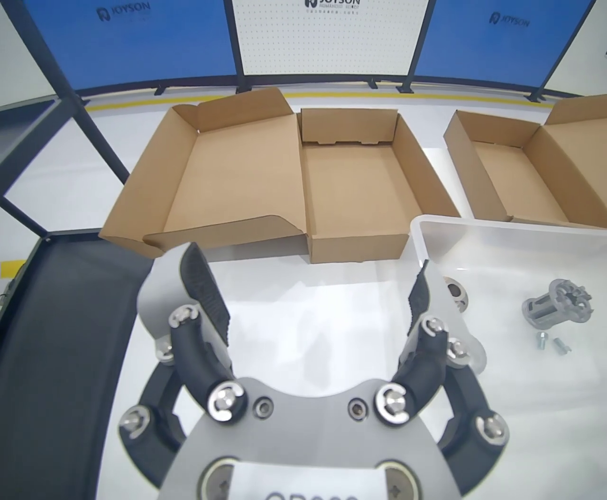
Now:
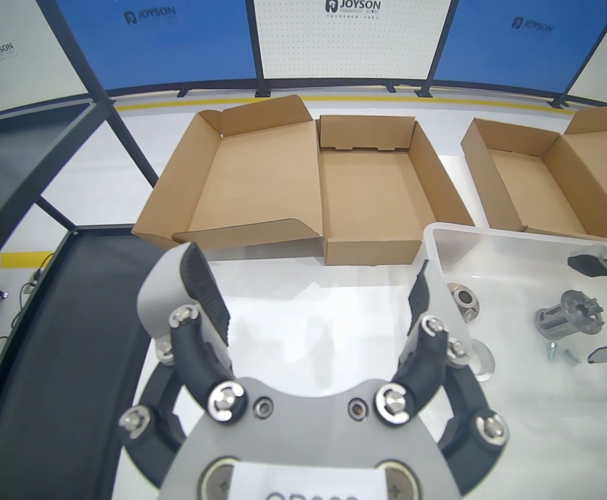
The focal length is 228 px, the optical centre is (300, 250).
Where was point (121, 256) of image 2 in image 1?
[96, 262]
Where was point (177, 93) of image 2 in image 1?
[154, 90]
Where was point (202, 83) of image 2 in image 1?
[180, 80]
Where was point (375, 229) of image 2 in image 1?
[361, 224]
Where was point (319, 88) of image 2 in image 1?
[301, 85]
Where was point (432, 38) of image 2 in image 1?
[411, 34]
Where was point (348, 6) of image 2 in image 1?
[327, 1]
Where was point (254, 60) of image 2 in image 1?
[234, 57]
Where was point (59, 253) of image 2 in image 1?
[31, 261]
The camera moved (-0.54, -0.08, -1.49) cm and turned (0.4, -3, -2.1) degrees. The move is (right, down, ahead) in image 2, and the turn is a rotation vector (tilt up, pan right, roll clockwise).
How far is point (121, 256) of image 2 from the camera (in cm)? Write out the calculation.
Match in image 1: (96, 262)
Lens distortion: too large to triangulate
Depth ≈ 58.6 cm
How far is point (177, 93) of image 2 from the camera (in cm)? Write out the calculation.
Match in image 1: (154, 90)
Lens distortion: too large to triangulate
Depth ≈ 180.5 cm
